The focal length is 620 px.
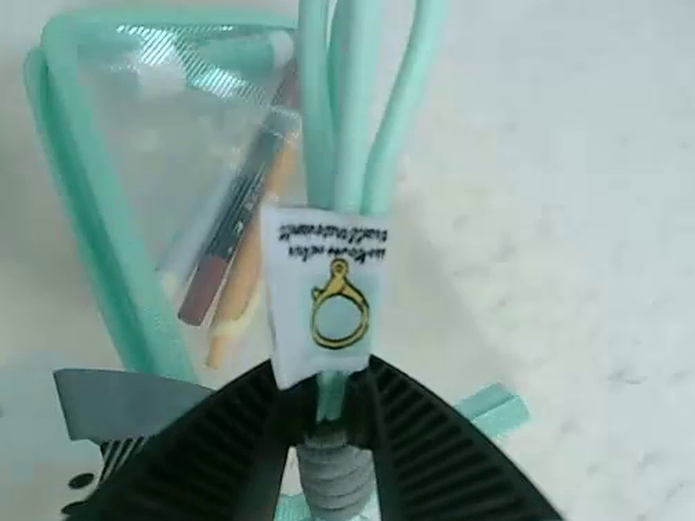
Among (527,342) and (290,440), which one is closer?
(290,440)

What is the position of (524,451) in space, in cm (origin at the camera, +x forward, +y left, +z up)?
(31.3, -8.9, -9.6)

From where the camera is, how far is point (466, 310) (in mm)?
314

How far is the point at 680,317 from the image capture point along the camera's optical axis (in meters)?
0.324

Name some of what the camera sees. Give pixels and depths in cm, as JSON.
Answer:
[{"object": "mint strap", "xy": [355, 68], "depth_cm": 11.2}, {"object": "white tag", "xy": [324, 292], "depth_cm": 11.7}, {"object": "stationery", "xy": [231, 241], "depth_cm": 29.8}]

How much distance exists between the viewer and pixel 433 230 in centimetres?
31.3

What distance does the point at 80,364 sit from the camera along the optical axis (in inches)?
11.68

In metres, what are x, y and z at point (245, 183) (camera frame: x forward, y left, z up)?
(0.299, 0.049, 0.037)

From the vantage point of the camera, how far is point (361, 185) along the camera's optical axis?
0.121 m

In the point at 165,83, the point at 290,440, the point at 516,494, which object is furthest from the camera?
the point at 165,83

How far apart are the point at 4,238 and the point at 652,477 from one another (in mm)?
342

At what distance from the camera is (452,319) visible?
1.026ft

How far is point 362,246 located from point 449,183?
0.209m

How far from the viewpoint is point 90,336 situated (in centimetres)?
29.9

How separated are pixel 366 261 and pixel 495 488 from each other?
0.046 m

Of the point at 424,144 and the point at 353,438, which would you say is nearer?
the point at 353,438

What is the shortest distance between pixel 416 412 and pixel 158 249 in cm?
21.5

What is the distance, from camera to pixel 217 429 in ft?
0.349
